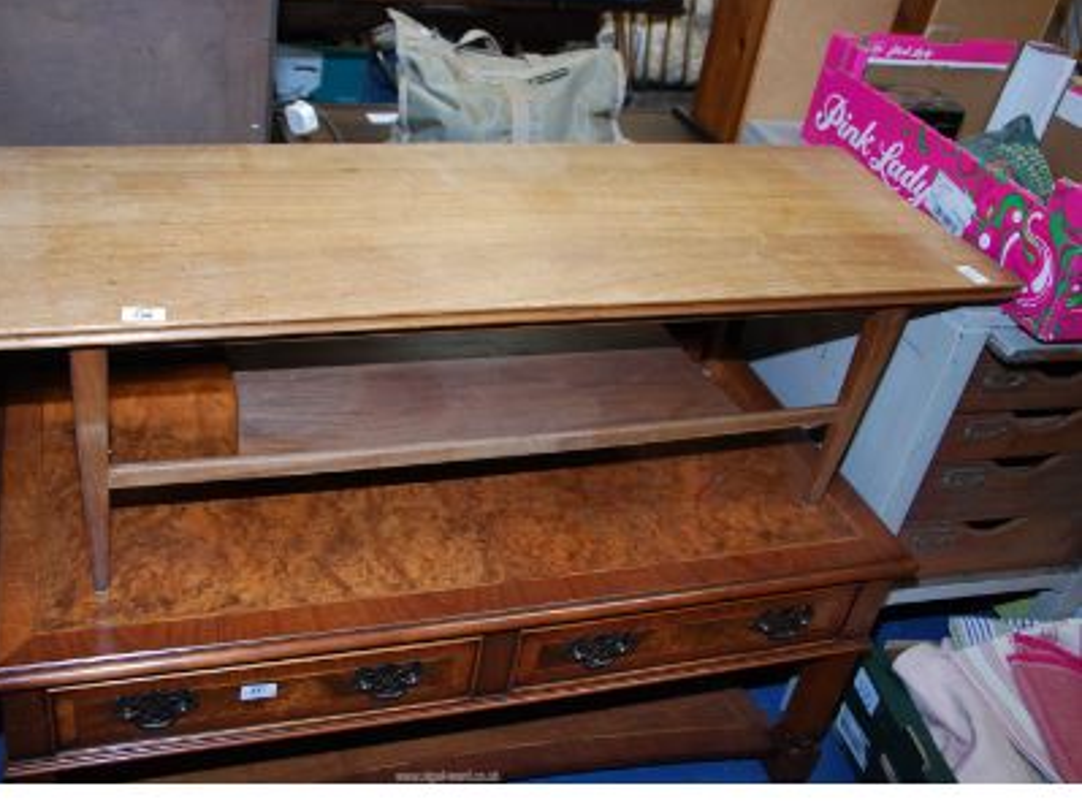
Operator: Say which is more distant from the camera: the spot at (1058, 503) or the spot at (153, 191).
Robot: The farther one is the spot at (1058, 503).
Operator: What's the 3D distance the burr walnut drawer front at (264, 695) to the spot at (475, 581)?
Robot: My estimate is 1 foot.
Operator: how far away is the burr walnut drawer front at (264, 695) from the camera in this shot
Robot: Approximately 7 feet.
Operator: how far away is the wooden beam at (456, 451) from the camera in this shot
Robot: Somewhere near 6 feet.
